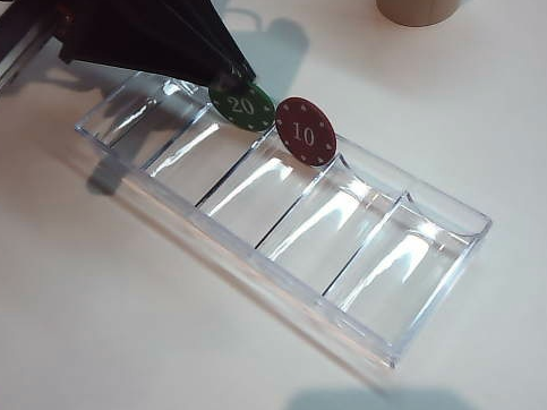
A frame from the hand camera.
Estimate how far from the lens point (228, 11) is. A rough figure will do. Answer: 14 inches
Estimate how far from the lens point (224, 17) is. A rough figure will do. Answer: 14 inches
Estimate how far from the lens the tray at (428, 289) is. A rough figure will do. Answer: 9 inches
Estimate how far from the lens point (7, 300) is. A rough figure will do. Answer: 10 inches
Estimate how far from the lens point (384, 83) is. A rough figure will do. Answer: 12 inches
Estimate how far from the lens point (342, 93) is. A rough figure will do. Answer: 12 inches
